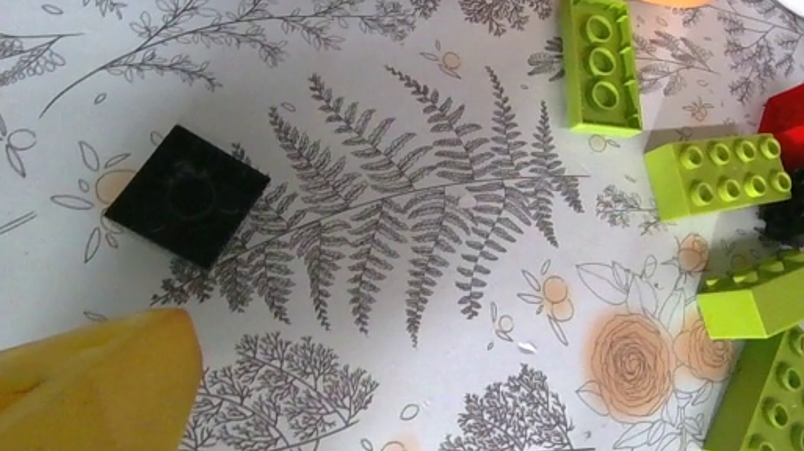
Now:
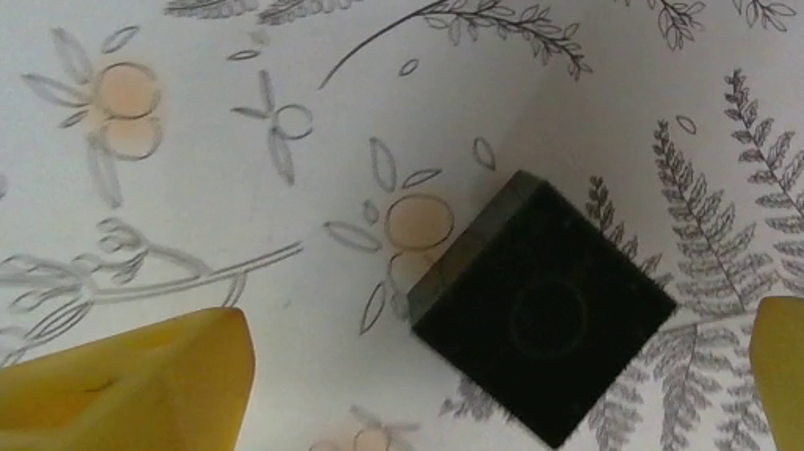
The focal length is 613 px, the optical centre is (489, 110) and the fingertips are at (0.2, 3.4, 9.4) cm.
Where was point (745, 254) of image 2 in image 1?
[342, 174]
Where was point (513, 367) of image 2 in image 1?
[174, 227]
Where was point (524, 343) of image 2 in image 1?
[179, 213]
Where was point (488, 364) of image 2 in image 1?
[158, 227]
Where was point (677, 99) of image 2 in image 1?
[280, 94]
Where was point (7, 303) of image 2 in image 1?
out of view
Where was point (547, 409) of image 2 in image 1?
[199, 247]
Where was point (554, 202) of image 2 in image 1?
[186, 135]
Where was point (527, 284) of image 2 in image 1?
[176, 181]
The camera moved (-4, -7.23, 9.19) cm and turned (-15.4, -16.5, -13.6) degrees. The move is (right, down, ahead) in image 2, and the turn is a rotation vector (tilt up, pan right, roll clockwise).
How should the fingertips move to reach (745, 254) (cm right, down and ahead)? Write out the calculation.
Match in image 1: (342, 174)
Lens distortion: small
Without the rotation = (342, 174) rotated by (15.4, 16.5, 13.6) degrees = (529, -6)
Shift in y = -6 - 254 = -260 px
Pixels from centre = -6 - 110 = -116 px
Depth = (focal length * move down - pixels from centre * move ahead) / shift = (613 * (-7.23) - (-116) * 9.19) / (-260) = (-4431.99 - (-1066.04)) / (-260) = -3365.95 / (-260) = 12.9 cm
Right of the camera = (x - centre x) * depth / focal length = (745 - 489) * 12.9 / 613 = 5.4 cm
Down from the camera = (y - centre y) * depth / focal length = (254 - 110) * 12.9 / 613 = 3.0 cm
From the fingertips = (right, down, depth) - fingertips = (5.4, 3.0, 12.9) - (0.2, 3.4, 9.4) = (5.2, -0.4, 3.5) cm
Between the fingers? no
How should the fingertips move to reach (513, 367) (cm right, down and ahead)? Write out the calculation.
Match in image 1: (174, 227)
Lens distortion: small
Without the rotation = (174, 227) rotated by (15.4, 16.5, 13.6) degrees = (375, 8)
Shift in y = 8 - 367 = -359 px
Pixels from centre = 8 - 110 = -102 px
Depth = (focal length * move down - pixels from centre * move ahead) / shift = (613 * (-7.23) - (-102) * 9.19) / (-359) = (-4431.99 - (-937.38)) / (-359) = -3494.61 / (-359) = 9.7 cm
Right of the camera = (x - centre x) * depth / focal length = (513 - 489) * 9.7 / 613 = 0.4 cm
Down from the camera = (y - centre y) * depth / focal length = (367 - 110) * 9.7 / 613 = 4.1 cm
From the fingertips = (right, down, depth) - fingertips = (0.4, 4.1, 9.7) - (0.2, 3.4, 9.4) = (0.2, 0.7, 0.3) cm
Between the fingers? yes
